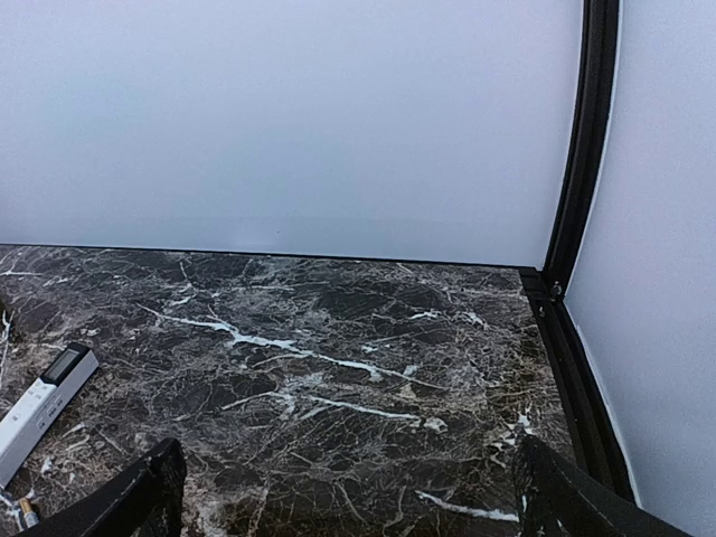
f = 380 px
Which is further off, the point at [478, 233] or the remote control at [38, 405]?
The point at [478, 233] is more distant.

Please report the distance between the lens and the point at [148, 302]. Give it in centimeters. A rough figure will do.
That's 39 cm.

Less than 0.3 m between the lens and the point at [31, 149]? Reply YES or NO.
NO

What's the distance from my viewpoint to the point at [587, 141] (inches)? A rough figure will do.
About 14 in.

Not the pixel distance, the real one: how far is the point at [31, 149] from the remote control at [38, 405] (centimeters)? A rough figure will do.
Looks like 47 cm.

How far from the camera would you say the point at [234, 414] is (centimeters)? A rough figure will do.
That's 27 cm.

